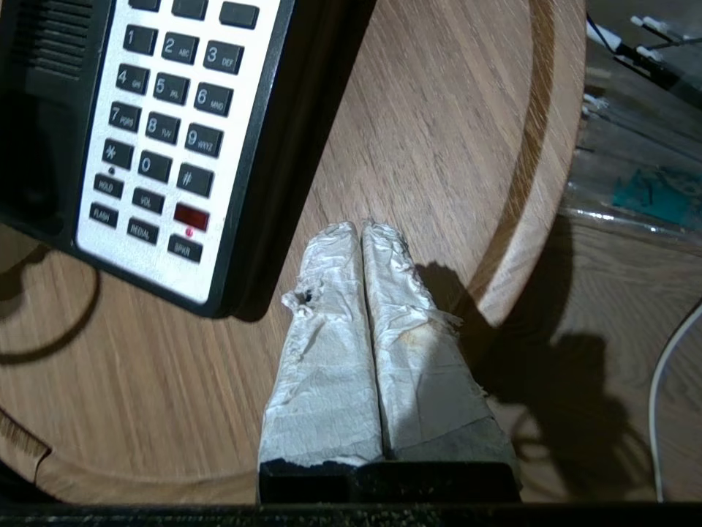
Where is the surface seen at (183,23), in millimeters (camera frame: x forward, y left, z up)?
(167, 61, 87)

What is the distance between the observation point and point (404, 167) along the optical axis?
0.186 m

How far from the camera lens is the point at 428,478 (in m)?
0.063

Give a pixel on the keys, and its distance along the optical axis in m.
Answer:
[161, 124], 0.174 m

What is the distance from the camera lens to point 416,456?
2.67 inches

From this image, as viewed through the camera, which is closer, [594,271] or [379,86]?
[379,86]

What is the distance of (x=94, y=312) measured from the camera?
22.8cm

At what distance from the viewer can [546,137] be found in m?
0.166

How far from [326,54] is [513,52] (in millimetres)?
66

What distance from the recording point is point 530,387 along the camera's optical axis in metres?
0.726

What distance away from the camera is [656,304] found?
2.171 ft

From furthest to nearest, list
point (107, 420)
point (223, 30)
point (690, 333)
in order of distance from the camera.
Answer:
point (690, 333) → point (107, 420) → point (223, 30)

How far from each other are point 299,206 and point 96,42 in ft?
0.340

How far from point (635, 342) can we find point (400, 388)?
71.6cm

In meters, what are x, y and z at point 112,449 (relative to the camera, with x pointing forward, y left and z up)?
(0.221, 0.116, -0.090)

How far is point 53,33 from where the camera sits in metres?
0.188

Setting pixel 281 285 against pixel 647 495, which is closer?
pixel 281 285

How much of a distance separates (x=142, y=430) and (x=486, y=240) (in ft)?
0.579
